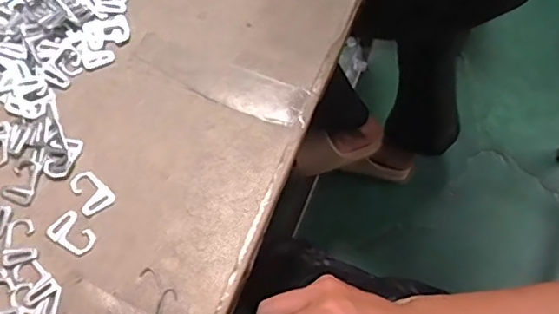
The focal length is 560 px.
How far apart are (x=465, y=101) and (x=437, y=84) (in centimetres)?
38.6

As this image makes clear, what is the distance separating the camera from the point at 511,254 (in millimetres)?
1382

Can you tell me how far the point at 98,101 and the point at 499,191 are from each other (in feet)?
3.780

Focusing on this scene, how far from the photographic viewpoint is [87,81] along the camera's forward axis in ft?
1.823

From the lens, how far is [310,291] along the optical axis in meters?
0.372

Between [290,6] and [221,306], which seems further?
[290,6]

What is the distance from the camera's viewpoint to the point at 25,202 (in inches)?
20.06

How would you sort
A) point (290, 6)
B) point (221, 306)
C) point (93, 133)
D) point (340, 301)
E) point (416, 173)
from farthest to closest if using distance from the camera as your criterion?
1. point (416, 173)
2. point (290, 6)
3. point (93, 133)
4. point (221, 306)
5. point (340, 301)

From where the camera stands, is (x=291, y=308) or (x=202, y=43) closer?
(x=291, y=308)

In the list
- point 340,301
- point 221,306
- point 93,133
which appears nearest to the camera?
point 340,301

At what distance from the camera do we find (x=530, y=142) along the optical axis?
1494mm

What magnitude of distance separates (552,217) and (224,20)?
3.880ft

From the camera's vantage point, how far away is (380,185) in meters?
1.390

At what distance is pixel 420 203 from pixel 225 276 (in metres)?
0.981

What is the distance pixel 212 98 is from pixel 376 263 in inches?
37.77

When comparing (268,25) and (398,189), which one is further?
(398,189)

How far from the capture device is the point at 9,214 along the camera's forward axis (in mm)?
505

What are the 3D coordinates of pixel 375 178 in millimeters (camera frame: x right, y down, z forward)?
(239, 53, 1389)

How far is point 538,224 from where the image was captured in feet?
4.654

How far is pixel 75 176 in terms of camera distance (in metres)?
0.519

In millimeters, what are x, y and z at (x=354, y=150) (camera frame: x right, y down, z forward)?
(163, -14, 1208)

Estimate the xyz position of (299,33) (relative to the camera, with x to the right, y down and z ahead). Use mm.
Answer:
(20, -130, 584)

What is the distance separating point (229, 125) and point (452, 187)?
39.15 inches
